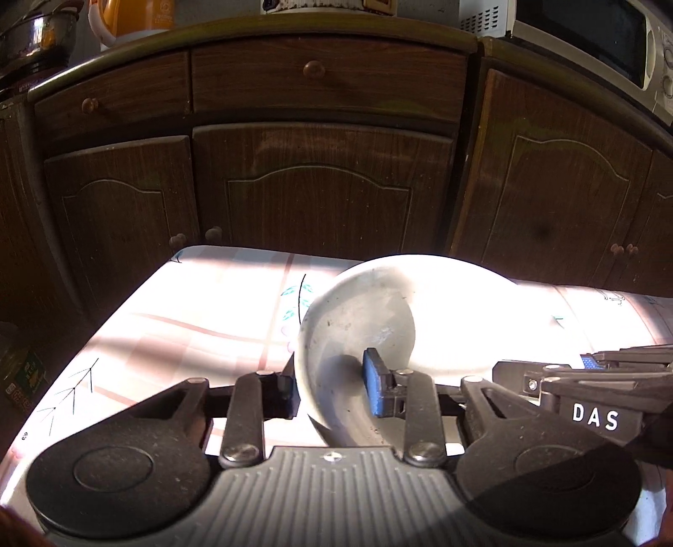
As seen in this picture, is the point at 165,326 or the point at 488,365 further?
the point at 165,326

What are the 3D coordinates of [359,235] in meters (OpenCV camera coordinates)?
(0.037, -0.076, 0.460)

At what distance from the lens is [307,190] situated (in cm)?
42.1

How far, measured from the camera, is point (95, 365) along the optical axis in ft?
0.51

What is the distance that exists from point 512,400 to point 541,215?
0.44 meters

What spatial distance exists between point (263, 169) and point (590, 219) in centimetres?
53.1

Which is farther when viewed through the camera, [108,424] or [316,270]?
[316,270]

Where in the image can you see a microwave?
[589,38]

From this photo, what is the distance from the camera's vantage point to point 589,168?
13.41 inches

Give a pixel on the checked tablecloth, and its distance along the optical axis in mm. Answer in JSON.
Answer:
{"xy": [189, 303], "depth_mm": 212}

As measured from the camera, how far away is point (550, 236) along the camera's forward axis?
41.9cm

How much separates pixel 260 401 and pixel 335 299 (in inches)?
3.12

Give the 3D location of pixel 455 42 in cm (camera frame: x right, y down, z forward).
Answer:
(14.9, -30.2, 27.8)

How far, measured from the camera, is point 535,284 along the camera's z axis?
0.27 m

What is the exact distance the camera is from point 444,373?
168 millimetres

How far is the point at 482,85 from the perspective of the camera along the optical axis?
312 millimetres

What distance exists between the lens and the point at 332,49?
11.77 inches

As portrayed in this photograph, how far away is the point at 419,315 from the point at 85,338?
2.672ft

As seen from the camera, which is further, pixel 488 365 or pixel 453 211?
pixel 453 211
